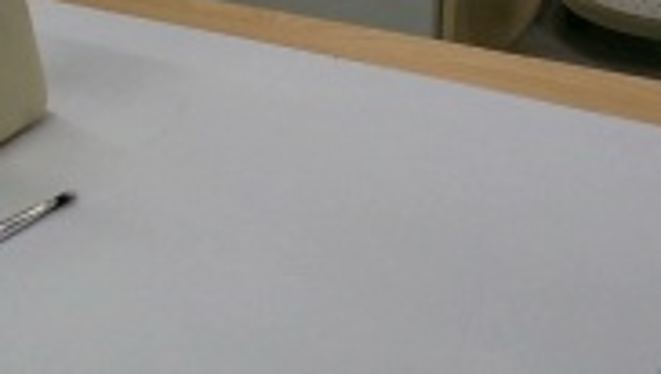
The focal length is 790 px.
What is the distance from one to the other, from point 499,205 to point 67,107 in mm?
258

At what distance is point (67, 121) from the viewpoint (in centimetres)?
44.6

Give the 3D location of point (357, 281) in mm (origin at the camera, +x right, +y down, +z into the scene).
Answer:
(10, 39, 325)

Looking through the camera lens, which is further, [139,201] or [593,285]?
[139,201]

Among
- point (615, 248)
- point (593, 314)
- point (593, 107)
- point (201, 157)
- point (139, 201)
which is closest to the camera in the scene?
point (593, 314)

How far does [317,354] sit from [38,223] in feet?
0.526

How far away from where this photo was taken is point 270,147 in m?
0.417

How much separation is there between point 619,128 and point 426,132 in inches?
3.79

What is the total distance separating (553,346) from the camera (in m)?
0.293

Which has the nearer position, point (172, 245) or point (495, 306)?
point (495, 306)

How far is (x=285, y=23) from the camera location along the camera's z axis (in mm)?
608

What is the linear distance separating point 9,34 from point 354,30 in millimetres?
263

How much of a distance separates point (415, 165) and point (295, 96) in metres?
0.098

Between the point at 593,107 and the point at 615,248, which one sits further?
the point at 593,107

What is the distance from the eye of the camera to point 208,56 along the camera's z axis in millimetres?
517

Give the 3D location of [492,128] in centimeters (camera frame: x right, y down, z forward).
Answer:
(8.2, -2.9, 42.8)

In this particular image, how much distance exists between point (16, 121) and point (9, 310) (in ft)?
0.488

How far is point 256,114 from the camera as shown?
44.8 centimetres

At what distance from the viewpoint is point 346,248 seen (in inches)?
13.48

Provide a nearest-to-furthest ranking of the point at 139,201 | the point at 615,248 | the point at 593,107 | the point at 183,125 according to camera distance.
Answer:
the point at 615,248, the point at 139,201, the point at 183,125, the point at 593,107

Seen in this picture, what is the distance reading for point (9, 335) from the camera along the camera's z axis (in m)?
0.297

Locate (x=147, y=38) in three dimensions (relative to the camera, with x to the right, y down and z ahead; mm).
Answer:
(-128, -103, 548)

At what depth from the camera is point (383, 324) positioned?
0.303 metres
